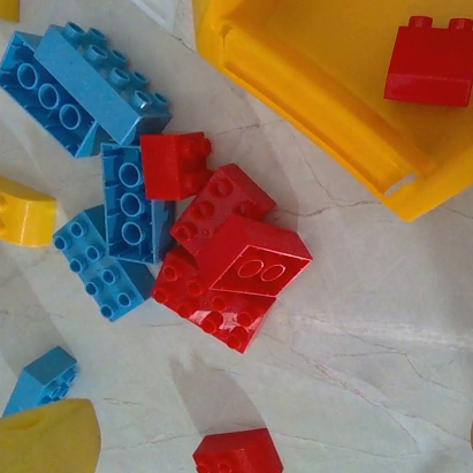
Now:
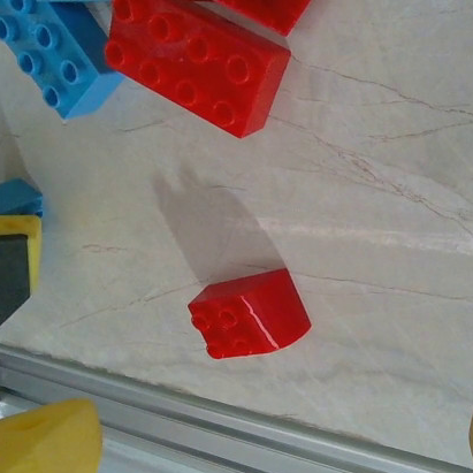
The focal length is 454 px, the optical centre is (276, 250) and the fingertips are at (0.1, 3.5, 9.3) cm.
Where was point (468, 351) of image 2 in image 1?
out of view
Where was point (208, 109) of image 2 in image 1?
[223, 337]
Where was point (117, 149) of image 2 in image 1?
[144, 336]
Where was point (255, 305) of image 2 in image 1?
[245, 458]
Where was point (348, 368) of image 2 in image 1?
out of view
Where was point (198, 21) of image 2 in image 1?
[221, 291]
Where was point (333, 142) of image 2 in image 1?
[302, 352]
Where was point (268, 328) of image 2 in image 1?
out of view
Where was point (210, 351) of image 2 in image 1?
out of view
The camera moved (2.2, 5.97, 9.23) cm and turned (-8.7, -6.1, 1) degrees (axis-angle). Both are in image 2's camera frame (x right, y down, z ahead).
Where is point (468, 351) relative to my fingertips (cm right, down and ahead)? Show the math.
Same point in image 1: out of view, so can't triangulate
Estimated depth ≈ 18.7 cm
Right of the camera = (x - centre x) * depth / focal length = (468 - 276) * 18.7 / 454 = 7.9 cm
Down from the camera = (y - centre y) * depth / focal length = (351 - 250) * 18.7 / 454 = 4.2 cm
From the fingertips = (right, down, depth) - fingertips = (7.9, 4.2, 18.7) - (0.1, 3.5, 9.3) = (7.8, 0.7, 9.4) cm
Would closing now pinch that exact spot? no
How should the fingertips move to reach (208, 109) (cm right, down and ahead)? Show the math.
Same point in image 1: (223, 337)
Lens distortion: small
With the camera's turn undone = (223, 337) rotated by (8.7, 6.1, -1) degrees = (273, 267)
Parallax in y = 267 - 109 = 158 px
Pixels from centre = 267 - 250 = 17 px
Depth = (focal length * move down - pixels from centre * move ahead) / parallax = (454 * 5.97 - 17 * 9.23) / 158 = (2710.38 - 156.91) / 158 = 2553.47 / 158 = 16.2 cm
Right of the camera = (x - centre x) * depth / focal length = (208 - 276) * 16.2 / 454 = -2.4 cm
Down from the camera = (y - centre y) * depth / focal length = (109 - 250) * 16.2 / 454 = -5.0 cm
From the fingertips = (right, down, depth) - fingertips = (-2.4, -5.0, 16.2) - (0.1, 3.5, 9.3) = (-2.5, -8.5, 6.9) cm
Would closing now pinch that exact spot? no
